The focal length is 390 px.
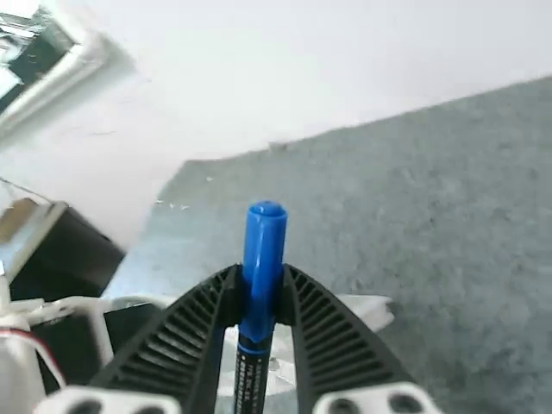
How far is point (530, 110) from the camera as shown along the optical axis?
378mm

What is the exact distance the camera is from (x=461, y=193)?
0.37 meters

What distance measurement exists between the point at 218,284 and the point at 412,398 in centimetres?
6.5

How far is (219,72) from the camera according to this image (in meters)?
0.59

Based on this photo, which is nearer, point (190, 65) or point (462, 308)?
point (462, 308)

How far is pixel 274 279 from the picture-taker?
0.12 m

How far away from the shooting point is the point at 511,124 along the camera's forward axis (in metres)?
0.38

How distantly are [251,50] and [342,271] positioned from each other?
33.2 centimetres

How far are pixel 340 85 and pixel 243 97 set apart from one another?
0.523 ft

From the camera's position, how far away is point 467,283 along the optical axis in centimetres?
31.5

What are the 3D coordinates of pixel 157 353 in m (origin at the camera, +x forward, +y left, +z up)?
(0.088, 0.028, -0.033)

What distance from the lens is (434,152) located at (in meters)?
0.42

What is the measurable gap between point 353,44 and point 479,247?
0.949ft

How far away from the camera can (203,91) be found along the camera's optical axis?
630 mm

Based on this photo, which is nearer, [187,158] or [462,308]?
[462,308]

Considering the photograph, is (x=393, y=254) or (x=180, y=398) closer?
(x=180, y=398)

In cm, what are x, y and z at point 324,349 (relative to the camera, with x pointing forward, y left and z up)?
(9.2, -1.0, -3.3)

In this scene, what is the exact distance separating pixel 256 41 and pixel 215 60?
8.1cm

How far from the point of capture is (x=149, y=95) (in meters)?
0.68

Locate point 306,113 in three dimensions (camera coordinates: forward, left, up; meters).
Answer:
(0.597, -0.035, 0.145)

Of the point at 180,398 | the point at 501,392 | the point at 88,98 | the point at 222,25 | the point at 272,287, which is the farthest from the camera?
the point at 88,98

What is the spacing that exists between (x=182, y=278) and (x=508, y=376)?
420mm

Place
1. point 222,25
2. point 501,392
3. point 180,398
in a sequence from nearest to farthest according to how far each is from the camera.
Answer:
point 180,398
point 501,392
point 222,25
